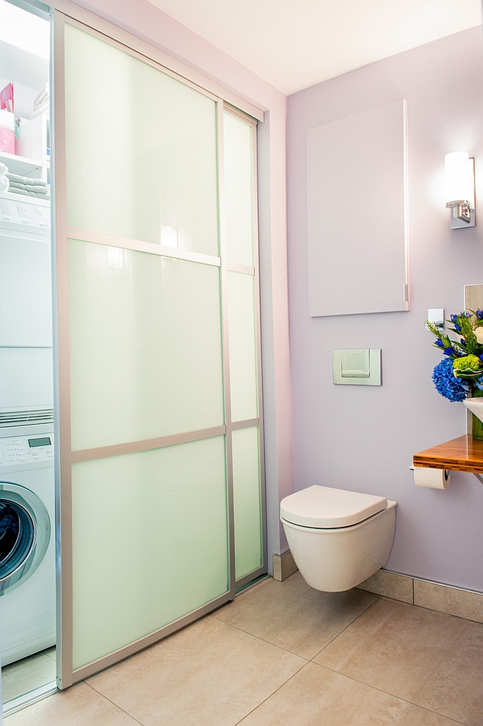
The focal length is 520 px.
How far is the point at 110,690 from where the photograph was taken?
1765mm

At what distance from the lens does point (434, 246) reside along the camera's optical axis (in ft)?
7.47

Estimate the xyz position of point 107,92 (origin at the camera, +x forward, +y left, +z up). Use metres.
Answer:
(1.92, 0.49, 0.99)

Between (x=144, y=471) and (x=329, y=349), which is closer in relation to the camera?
(x=144, y=471)

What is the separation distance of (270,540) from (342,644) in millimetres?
704

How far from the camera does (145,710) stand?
1671 mm

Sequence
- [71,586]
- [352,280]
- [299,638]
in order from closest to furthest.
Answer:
[71,586] < [299,638] < [352,280]

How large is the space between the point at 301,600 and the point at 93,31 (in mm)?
2464

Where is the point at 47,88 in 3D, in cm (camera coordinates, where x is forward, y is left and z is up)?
(196, 72, 103)

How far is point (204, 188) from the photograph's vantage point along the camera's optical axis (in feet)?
7.65

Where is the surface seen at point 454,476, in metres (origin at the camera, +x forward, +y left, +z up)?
(2.24, -0.91, -0.49)

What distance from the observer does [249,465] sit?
8.52 feet

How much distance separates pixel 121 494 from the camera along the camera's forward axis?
76.9 inches

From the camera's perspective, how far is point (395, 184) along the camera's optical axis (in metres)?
2.35

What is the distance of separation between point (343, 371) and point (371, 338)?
22 cm

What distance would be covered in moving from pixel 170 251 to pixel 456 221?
1191 mm

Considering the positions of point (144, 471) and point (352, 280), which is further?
point (352, 280)

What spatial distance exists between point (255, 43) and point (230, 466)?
1881 millimetres

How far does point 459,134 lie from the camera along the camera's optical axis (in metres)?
2.19

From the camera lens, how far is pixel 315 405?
8.76 feet

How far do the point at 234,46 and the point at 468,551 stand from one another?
2.40 metres

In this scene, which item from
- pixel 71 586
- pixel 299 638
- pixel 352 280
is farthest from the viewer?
pixel 352 280
